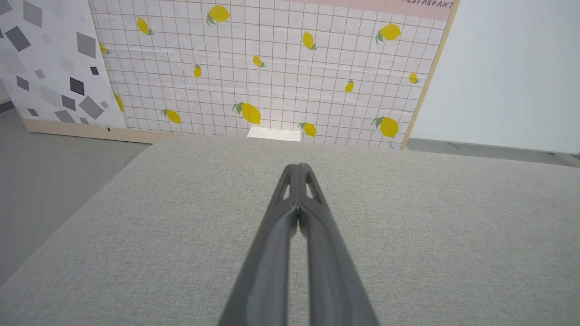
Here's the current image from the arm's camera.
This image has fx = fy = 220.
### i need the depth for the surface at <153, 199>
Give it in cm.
30.0

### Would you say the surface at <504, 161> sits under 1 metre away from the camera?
Yes

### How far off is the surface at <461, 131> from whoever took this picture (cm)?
115.3

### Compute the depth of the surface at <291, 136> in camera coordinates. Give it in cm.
95.7

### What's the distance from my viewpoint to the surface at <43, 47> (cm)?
84.0

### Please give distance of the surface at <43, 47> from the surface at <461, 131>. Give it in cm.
195.1

